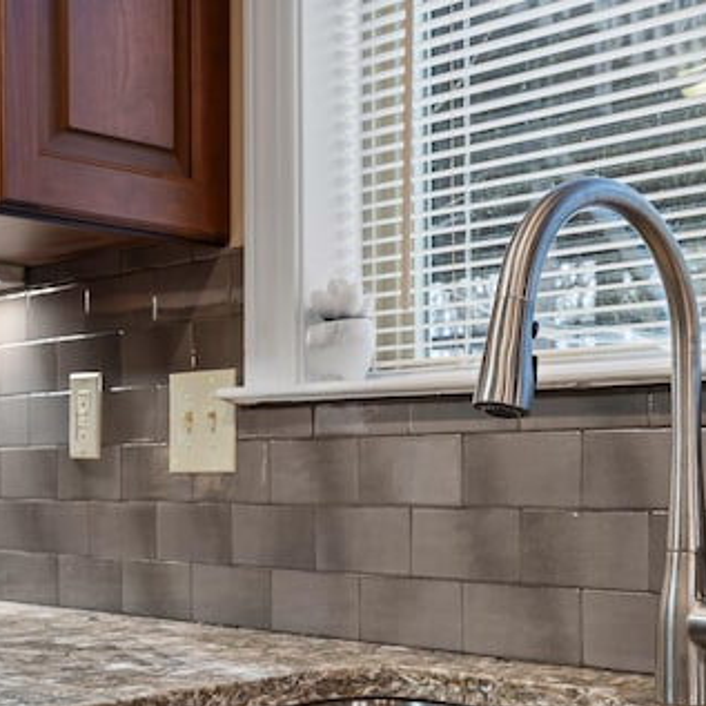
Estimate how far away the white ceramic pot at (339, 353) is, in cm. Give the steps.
Endpoints: (303, 349), (375, 349)
Actual size ≈ 8.6 cm
Apparent size = 375 - 303 = 72 px
Focal length ≈ 1340 px
Distance from the camera = focal length · actual size / apparent size = 1340 · 8.6 / 72 = 160.1 cm
